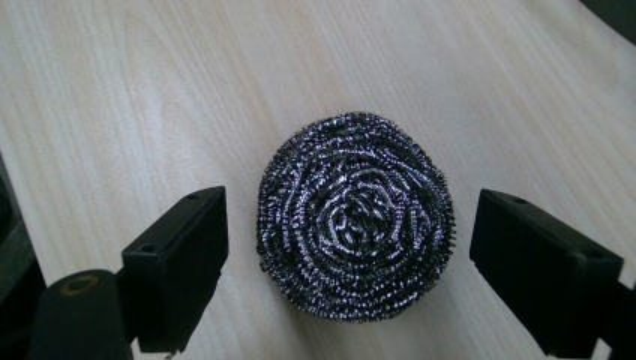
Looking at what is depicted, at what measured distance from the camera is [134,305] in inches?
2.51

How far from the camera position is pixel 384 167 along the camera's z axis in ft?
0.301

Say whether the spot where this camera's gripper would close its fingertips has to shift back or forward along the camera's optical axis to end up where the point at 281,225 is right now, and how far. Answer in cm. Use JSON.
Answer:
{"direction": "back", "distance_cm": 1.9}

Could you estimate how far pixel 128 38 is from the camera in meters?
0.138

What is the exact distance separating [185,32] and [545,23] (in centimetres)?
15.1

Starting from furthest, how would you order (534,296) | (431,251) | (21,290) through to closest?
1. (21,290)
2. (431,251)
3. (534,296)

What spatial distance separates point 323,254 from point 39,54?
0.483ft

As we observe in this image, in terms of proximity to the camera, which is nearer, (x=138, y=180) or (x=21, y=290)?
(x=138, y=180)

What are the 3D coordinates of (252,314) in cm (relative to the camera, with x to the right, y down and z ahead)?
(-2.5, 5.1, 12.3)

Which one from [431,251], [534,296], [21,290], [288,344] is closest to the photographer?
[534,296]

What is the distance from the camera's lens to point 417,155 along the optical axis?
0.094 m

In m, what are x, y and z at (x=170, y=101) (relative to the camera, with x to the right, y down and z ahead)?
(-0.061, -0.032, 0.134)

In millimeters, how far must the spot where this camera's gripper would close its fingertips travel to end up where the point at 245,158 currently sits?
45

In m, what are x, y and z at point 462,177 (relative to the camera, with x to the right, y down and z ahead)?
(0.057, -0.001, 0.128)

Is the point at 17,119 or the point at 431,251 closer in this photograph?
the point at 431,251

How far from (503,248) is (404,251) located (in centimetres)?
2.4

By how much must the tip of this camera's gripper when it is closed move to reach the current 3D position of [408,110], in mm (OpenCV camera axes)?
(28, -35, 19)

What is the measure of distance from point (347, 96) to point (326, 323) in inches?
3.50

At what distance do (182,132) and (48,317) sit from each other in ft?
0.297

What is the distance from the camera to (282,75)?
0.135 metres

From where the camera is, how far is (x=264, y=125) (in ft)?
0.433

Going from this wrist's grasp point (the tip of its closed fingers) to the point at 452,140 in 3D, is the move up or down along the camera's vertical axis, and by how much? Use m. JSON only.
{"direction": "up", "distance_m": 0.022}

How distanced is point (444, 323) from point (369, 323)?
1.10 inches

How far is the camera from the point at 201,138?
13.2 centimetres

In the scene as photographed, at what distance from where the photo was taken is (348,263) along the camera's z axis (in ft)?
0.296

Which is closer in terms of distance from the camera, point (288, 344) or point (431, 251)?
point (431, 251)

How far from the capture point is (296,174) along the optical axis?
94mm
